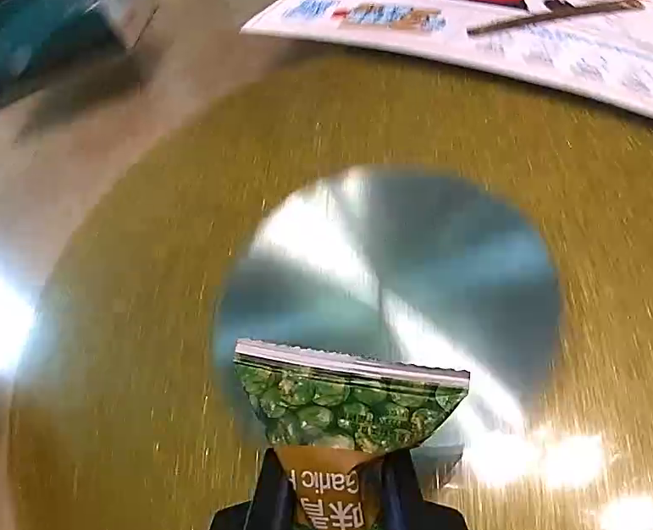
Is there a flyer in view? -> yes
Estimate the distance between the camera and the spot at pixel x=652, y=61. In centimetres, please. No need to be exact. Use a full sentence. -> The spot at pixel x=652, y=61 is at a depth of 20cm.
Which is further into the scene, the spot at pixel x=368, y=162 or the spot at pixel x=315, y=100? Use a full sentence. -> Ranking the spot at pixel x=368, y=162 and the spot at pixel x=315, y=100 by depth, the farther comes out as the spot at pixel x=315, y=100.
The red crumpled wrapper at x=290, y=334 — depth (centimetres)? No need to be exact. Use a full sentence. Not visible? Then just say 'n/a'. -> n/a
